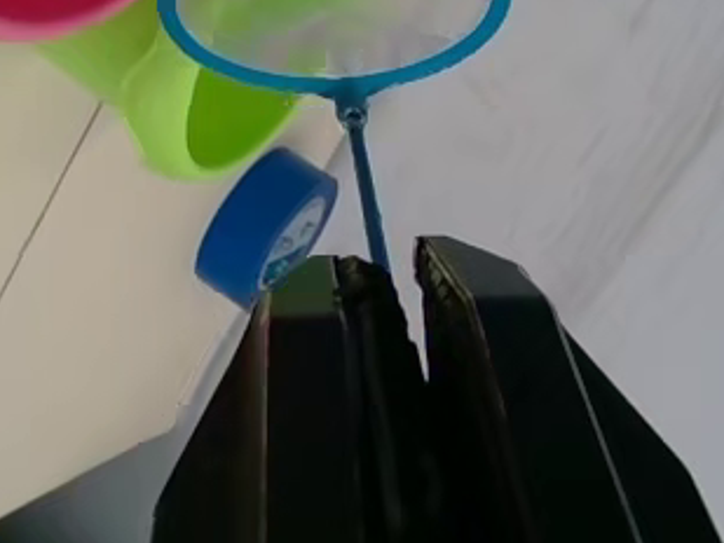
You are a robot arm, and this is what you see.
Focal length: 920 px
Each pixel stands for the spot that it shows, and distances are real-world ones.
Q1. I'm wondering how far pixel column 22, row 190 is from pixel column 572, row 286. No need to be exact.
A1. 49 cm

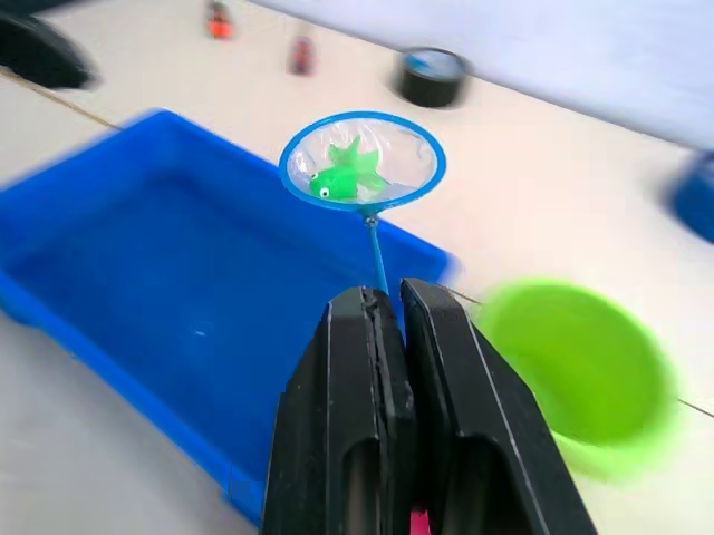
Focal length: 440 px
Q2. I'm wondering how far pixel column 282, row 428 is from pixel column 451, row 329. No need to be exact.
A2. 3 cm

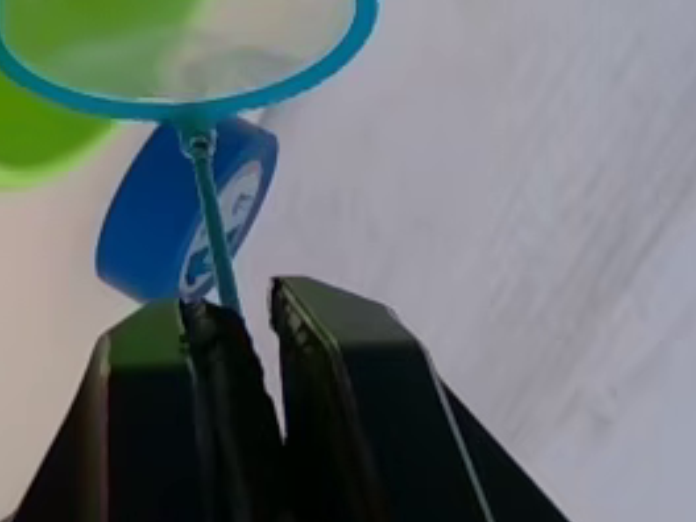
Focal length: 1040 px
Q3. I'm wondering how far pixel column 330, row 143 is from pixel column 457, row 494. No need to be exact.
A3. 62 cm

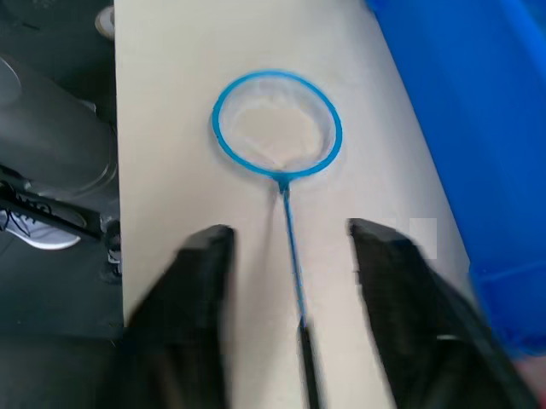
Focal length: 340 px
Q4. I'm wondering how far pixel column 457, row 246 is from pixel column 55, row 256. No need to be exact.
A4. 88 cm

